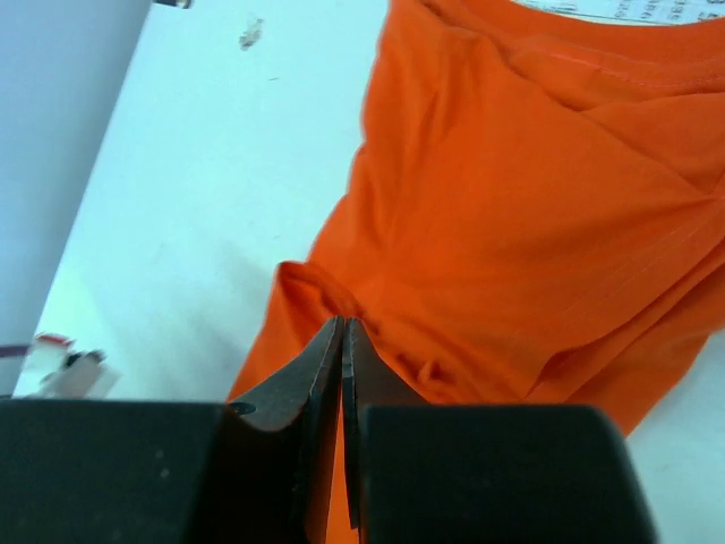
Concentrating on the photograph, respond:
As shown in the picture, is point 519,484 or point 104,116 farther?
point 104,116

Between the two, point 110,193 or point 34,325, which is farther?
point 34,325

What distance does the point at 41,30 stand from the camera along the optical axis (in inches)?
21.54

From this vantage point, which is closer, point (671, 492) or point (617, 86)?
point (671, 492)

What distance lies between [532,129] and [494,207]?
0.153 feet

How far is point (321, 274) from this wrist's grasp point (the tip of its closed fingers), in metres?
0.168

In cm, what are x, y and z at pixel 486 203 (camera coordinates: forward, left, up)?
(24.5, -6.8, 4.2)

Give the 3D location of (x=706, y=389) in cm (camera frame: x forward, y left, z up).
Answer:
(18.0, -14.1, -4.5)

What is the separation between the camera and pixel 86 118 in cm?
62.0

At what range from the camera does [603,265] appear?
0.662ft

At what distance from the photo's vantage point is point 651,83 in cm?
20.9

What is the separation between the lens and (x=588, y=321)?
0.200m

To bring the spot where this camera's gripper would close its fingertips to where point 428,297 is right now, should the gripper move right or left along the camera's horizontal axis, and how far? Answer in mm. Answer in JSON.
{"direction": "right", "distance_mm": 44}

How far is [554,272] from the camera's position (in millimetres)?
215

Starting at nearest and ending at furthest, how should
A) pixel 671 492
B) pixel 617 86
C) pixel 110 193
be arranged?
pixel 671 492
pixel 617 86
pixel 110 193

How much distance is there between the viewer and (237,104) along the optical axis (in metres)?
0.424

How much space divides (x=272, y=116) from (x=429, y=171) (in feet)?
0.605

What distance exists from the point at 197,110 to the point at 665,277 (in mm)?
453

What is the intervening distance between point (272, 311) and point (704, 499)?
0.259m

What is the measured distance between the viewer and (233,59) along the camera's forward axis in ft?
1.444

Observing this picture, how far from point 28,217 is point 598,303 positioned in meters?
0.737

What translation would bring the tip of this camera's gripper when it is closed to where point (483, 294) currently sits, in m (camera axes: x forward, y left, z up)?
(0.086, -0.070, 0.008)

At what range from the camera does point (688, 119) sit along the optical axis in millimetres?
195

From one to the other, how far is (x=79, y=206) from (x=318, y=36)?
50.7 centimetres

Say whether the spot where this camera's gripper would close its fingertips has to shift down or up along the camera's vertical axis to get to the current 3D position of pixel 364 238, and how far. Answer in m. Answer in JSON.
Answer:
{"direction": "up", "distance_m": 0.043}

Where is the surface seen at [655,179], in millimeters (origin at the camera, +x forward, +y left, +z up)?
(199, -133, 45)

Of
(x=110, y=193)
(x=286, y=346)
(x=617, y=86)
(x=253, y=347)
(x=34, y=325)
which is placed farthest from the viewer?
(x=34, y=325)
